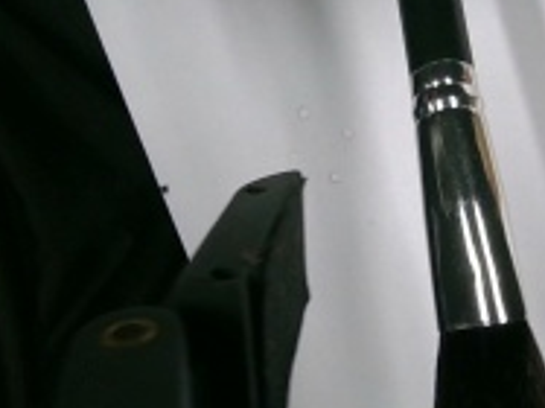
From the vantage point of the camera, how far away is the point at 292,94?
0.667ft

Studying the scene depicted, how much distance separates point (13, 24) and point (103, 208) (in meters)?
0.09

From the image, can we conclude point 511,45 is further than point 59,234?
No

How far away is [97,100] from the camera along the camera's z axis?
0.978 feet

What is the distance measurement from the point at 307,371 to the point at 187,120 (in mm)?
94

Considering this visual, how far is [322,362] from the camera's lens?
219 millimetres

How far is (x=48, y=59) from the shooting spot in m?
0.30

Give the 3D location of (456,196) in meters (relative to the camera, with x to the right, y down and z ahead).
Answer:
(0.026, -0.001, 0.088)

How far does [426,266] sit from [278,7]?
0.311ft

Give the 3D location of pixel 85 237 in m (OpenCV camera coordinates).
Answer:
(-0.081, 0.015, 0.304)

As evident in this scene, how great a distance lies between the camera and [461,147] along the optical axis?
0.293 ft

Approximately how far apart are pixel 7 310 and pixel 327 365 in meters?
0.15

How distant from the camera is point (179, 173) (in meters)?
0.22

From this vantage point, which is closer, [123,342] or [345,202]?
[123,342]

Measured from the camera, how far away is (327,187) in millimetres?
206

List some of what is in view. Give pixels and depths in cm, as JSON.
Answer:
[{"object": "black makeup brush", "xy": [459, 228], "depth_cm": 8.7}]

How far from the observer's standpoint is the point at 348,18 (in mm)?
194

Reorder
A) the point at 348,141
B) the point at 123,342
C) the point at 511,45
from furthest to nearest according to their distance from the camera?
the point at 348,141
the point at 511,45
the point at 123,342
